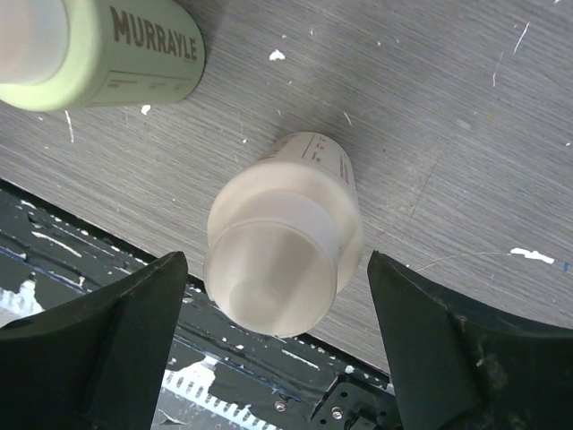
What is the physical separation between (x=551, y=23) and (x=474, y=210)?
0.396ft

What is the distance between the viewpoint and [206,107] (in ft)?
0.846

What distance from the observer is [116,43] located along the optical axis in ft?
0.485

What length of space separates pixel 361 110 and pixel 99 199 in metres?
0.225

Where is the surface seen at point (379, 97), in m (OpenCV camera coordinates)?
(0.066, -0.083, 0.238)

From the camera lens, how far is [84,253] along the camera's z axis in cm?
31.8

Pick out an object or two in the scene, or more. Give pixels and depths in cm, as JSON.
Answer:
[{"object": "desk", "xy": [448, 107], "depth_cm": 23.3}]

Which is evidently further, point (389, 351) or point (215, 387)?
point (215, 387)

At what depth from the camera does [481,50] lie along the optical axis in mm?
219

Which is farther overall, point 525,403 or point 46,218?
point 46,218

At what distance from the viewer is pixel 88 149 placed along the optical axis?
28.3 centimetres

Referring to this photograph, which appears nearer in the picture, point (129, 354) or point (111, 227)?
point (129, 354)

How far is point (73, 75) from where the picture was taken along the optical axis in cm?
14.0

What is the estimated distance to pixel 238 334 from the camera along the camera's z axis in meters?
0.323

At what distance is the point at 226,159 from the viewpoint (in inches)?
10.59

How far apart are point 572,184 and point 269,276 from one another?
0.239 meters

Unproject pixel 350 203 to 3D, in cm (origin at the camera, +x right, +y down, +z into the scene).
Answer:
(2.8, -0.6, 14.4)

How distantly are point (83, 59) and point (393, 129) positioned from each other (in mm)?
188
